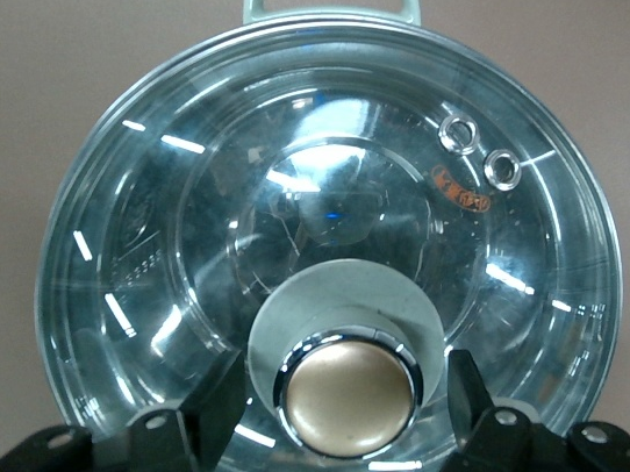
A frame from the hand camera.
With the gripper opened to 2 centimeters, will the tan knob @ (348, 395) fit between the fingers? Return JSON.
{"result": false}

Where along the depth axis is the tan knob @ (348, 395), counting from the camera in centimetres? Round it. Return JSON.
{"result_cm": 14}

